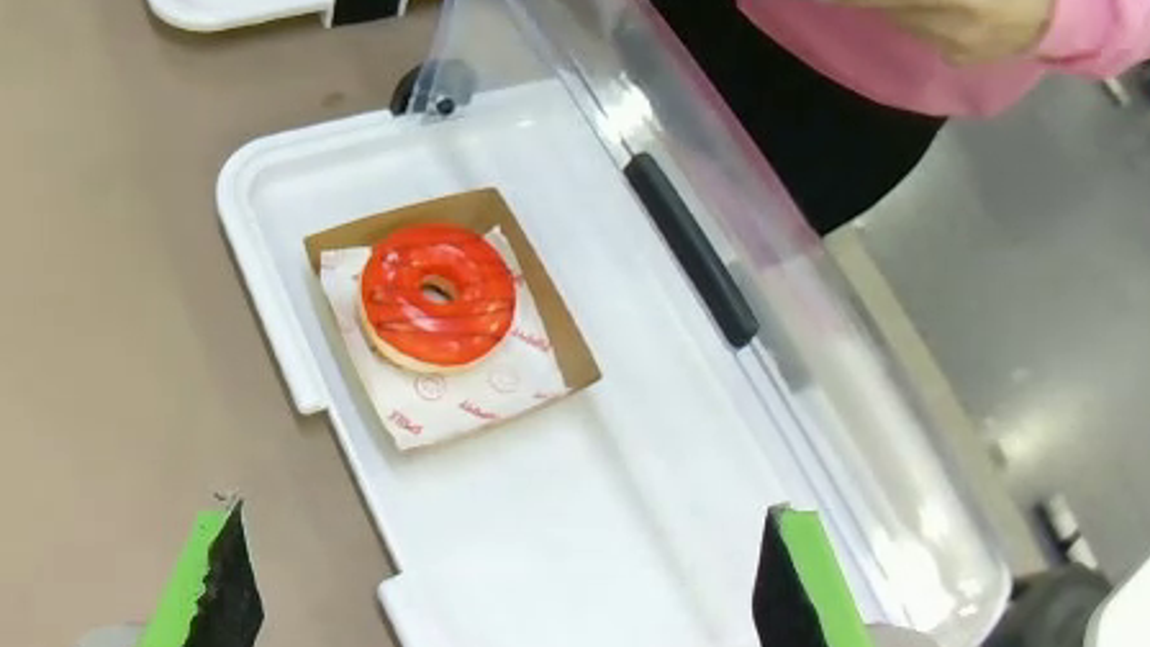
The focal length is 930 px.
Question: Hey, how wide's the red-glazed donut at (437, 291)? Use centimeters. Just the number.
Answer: 8.8

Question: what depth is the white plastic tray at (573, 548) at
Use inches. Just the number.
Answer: 19.5

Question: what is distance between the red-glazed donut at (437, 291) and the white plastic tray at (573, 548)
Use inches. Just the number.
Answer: 6.5

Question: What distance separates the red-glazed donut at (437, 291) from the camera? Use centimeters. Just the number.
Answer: 53.1

